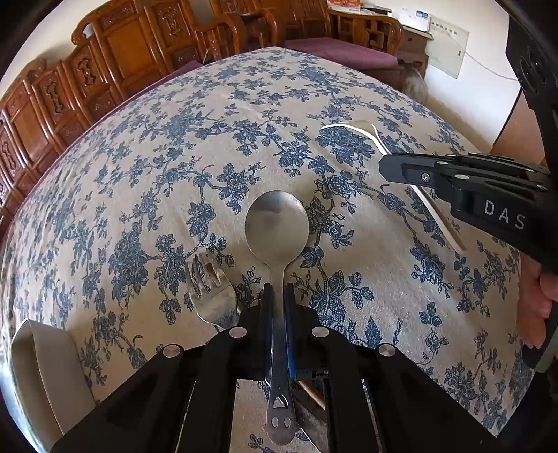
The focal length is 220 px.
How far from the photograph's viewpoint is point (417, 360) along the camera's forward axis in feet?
0.328

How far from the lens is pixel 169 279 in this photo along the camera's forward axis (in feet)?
0.463

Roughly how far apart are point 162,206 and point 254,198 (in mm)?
87

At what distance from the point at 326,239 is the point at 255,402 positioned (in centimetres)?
11.7

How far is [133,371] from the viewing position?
10.9 cm

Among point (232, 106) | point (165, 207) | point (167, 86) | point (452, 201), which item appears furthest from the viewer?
point (167, 86)

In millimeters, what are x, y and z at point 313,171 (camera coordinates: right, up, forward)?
(29, 56, 175)

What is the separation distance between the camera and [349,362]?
0.203 ft

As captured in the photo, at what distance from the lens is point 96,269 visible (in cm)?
15.0

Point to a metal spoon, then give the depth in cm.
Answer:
(277, 227), 14.3 cm

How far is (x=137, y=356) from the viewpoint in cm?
11.4

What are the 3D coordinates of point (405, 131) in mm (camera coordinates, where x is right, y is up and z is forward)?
(150, 125, 198)

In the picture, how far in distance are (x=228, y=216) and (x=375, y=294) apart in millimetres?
120

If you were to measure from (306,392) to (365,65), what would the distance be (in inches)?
38.65

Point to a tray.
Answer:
(38, 366)

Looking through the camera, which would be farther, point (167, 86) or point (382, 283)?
point (167, 86)

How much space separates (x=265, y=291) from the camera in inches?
4.50

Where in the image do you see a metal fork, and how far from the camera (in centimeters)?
(209, 293), 11.9 centimeters

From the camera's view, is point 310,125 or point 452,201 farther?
point 310,125

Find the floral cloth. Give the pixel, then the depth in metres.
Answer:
(174, 146), 0.211 metres

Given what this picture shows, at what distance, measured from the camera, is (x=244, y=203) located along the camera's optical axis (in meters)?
0.165
